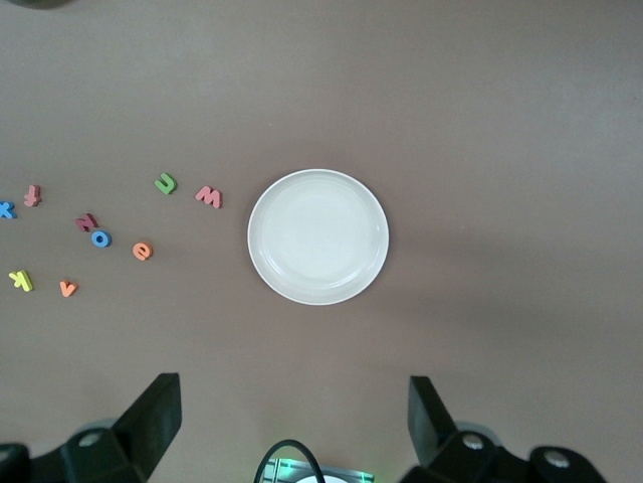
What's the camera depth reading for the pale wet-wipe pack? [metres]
I can't spot any pale wet-wipe pack.
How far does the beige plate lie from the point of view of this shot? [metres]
About 0.567 meters
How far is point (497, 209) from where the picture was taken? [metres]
About 0.548 meters
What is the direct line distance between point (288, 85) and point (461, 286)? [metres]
About 0.379 meters
